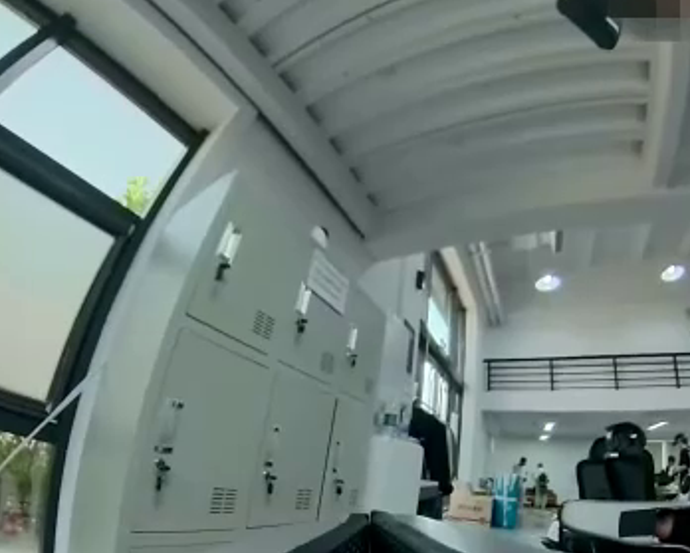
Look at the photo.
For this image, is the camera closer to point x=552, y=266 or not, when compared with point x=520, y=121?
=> No
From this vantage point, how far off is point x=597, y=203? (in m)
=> 1.46
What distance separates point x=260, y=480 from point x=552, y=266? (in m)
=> 6.09
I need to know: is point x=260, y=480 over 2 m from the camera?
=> No
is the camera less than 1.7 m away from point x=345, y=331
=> Yes
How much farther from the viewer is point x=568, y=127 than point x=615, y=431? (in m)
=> 0.33
